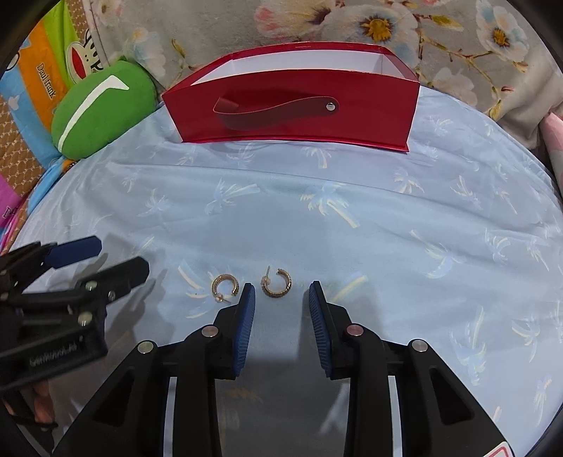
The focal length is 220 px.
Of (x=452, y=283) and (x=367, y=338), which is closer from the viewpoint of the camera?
(x=367, y=338)

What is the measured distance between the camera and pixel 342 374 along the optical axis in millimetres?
64

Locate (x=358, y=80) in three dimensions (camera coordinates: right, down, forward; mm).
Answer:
(76, -157, 169)

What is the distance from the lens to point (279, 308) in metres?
0.124

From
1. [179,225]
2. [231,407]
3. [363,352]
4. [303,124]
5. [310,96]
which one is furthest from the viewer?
[303,124]

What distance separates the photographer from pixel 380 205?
0.168 m

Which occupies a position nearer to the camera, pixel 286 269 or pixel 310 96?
pixel 286 269

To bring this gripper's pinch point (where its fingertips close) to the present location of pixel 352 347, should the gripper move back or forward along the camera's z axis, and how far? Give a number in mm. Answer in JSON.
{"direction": "back", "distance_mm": 59}

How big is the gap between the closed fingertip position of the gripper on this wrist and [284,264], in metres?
0.022

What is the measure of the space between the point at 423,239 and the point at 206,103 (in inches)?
11.12

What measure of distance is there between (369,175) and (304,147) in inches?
3.28

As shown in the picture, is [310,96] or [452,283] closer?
[452,283]

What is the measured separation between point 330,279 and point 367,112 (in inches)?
7.34

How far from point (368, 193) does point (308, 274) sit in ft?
0.310

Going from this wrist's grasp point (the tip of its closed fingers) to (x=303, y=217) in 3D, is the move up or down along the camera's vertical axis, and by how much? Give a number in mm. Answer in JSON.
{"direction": "up", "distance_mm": 51}

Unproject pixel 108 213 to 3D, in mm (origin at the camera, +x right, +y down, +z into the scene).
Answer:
(-212, -27, 202)

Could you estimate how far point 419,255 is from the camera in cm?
13.6

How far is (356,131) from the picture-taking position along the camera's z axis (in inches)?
8.83

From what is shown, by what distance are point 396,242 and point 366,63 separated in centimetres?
39.1

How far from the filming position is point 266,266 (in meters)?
0.143

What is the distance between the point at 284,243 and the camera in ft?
0.506

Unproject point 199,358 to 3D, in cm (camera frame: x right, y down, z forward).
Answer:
(-2.8, 4.2, 6.2)

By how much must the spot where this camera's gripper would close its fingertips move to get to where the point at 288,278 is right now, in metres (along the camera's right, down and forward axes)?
(0.002, -0.010, 0.006)

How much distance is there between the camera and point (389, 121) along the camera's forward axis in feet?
0.652

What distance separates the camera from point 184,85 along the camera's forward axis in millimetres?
257

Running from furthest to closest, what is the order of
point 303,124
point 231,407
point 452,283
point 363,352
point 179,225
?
point 303,124
point 179,225
point 452,283
point 231,407
point 363,352

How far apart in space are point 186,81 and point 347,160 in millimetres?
284
